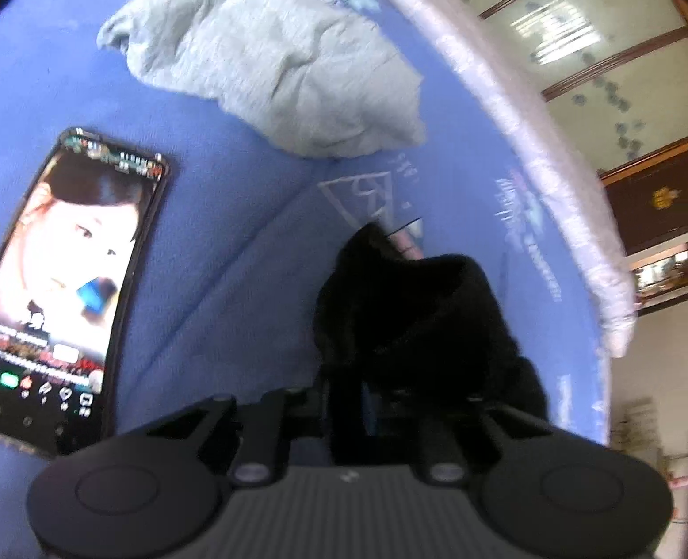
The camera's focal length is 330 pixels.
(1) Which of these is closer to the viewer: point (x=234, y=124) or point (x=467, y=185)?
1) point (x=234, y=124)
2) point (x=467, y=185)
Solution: 1) point (x=234, y=124)
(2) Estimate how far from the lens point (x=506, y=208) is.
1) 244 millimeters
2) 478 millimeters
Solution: 2) 478 millimeters
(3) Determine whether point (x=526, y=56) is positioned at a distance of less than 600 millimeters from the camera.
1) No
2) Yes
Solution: 1) No
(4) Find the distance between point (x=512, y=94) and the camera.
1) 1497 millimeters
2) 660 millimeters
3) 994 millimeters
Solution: 2) 660 millimeters
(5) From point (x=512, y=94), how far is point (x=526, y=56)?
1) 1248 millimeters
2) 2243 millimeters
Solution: 1) 1248 millimeters
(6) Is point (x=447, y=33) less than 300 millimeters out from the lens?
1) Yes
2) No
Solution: 2) No
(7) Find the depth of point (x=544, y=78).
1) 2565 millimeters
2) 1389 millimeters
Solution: 2) 1389 millimeters
